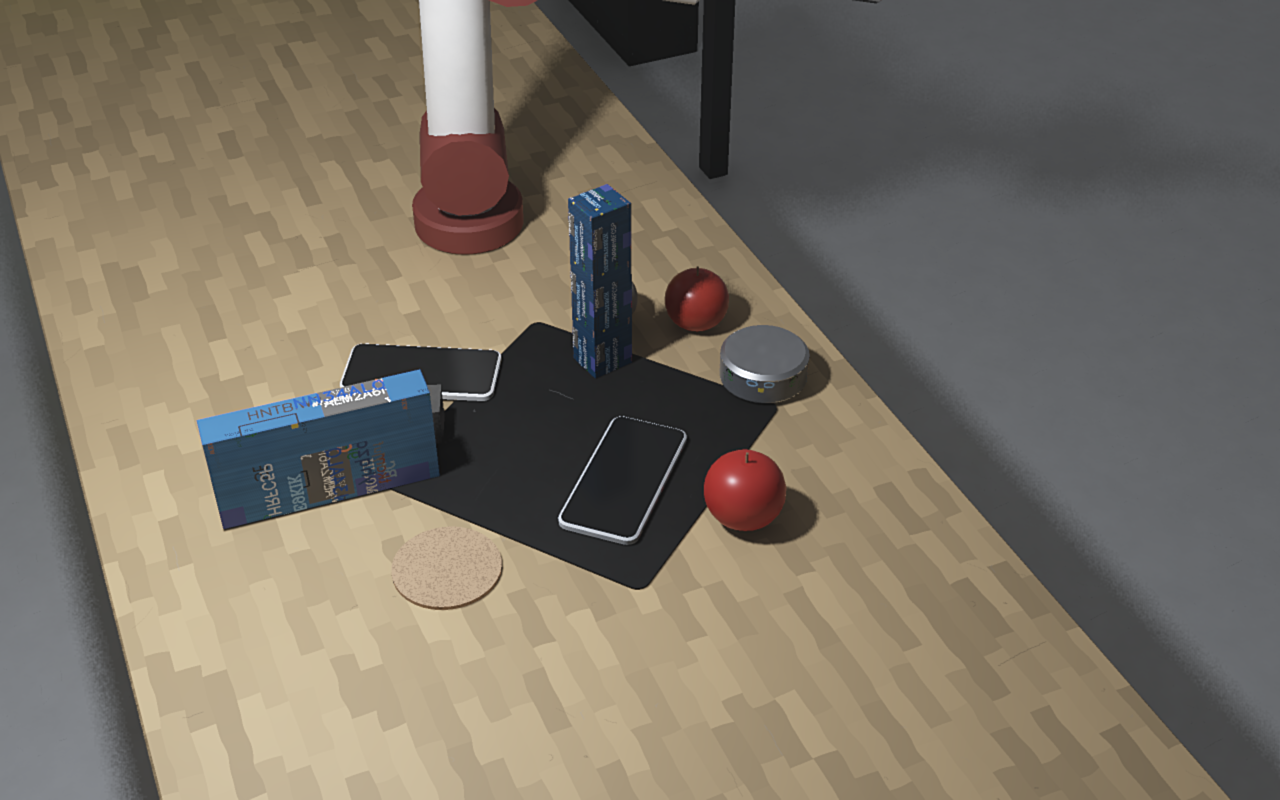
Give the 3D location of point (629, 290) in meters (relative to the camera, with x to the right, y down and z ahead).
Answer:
(-0.010, -0.103, 1.450)

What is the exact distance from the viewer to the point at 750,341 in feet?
4.85

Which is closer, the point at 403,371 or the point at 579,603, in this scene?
the point at 579,603

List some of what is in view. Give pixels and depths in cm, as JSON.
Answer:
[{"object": "phone", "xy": [435, 365], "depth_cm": 149.3}]

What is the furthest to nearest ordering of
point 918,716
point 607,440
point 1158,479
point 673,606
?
1. point 1158,479
2. point 607,440
3. point 673,606
4. point 918,716

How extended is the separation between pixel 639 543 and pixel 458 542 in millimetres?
155

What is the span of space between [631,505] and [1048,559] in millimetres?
1036

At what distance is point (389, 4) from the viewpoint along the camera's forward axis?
2.10m

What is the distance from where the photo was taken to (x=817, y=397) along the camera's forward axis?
4.834 feet

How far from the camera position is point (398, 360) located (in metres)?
1.50

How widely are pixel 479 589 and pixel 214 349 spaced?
43.5 cm

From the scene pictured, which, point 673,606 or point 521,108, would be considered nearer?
point 673,606

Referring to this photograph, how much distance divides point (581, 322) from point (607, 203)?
0.13 m

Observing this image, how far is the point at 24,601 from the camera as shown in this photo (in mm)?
2128

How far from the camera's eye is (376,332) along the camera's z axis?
1550mm

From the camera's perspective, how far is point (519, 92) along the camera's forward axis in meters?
1.92

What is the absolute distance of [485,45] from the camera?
1.54m

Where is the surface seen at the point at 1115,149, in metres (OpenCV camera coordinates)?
(0.936, -0.493, 3.032)
